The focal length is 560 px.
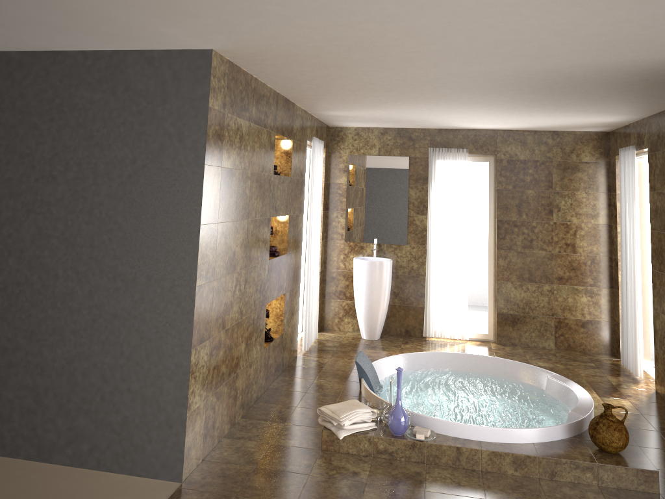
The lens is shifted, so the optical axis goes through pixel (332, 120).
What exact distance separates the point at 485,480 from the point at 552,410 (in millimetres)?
1223

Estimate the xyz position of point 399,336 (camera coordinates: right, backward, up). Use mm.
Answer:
(788, -6644, -2562)

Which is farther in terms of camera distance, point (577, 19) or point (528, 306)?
point (528, 306)

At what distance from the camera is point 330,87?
456 centimetres

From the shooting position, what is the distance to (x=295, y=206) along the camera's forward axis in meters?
5.55

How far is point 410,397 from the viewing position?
4410 millimetres

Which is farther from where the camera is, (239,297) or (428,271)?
(428,271)

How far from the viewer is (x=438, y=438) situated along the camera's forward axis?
358 centimetres

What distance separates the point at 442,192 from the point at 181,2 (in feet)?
16.0

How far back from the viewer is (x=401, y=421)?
3.58m

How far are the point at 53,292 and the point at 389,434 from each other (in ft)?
7.54

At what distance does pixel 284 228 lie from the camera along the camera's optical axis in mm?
5302

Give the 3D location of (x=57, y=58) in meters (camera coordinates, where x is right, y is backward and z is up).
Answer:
(-1.80, -3.67, 0.41)

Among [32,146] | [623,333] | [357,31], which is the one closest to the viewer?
[357,31]

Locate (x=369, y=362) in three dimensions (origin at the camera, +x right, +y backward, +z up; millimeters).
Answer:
(308, -4713, -2030)

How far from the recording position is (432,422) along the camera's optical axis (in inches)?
145

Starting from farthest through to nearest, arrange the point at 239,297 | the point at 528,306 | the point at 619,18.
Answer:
1. the point at 528,306
2. the point at 239,297
3. the point at 619,18

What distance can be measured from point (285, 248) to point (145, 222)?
2081 millimetres

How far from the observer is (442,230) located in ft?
22.1

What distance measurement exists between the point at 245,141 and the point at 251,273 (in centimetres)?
103

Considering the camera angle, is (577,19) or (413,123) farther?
(413,123)

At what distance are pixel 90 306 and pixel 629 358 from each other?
5114 mm

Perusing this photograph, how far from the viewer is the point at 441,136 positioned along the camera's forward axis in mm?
6919
